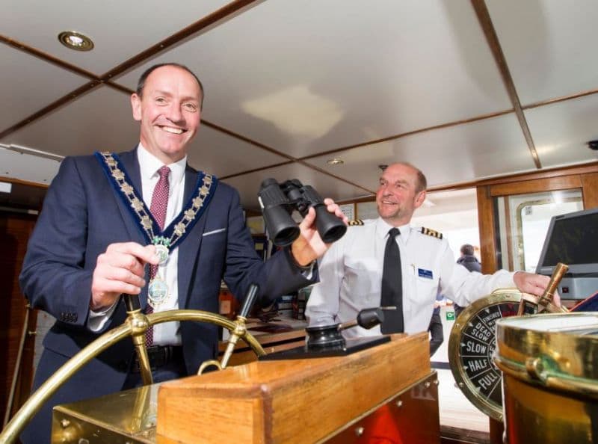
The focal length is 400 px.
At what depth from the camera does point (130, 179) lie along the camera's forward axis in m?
1.27

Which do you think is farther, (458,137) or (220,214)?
(458,137)

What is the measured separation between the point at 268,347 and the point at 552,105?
2.96 meters

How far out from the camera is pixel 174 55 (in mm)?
1855

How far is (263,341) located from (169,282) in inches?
101

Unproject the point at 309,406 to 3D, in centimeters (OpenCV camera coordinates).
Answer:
(1, 20, 44)

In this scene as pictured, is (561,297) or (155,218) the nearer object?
(155,218)

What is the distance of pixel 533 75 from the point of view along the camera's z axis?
2033 mm

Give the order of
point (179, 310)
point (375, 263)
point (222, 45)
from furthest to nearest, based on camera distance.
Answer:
1. point (375, 263)
2. point (222, 45)
3. point (179, 310)

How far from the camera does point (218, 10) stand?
5.05 feet

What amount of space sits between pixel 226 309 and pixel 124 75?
3.19 metres

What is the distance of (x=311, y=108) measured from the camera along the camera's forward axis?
94.8 inches

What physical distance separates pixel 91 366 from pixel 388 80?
1.82m

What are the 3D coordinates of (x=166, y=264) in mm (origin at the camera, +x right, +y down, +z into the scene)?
(-403, 131, 1213)

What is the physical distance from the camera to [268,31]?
65.9 inches

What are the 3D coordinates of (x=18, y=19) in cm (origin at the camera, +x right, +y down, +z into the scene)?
(-112, -81, 159)

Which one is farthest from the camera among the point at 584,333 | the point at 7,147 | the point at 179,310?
the point at 7,147

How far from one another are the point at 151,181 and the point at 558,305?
134 cm

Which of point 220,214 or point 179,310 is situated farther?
point 220,214

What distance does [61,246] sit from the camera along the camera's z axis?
41.7 inches

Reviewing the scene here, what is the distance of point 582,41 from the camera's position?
1751 mm

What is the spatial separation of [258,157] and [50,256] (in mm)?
2402

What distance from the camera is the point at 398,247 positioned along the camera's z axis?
2.66 m
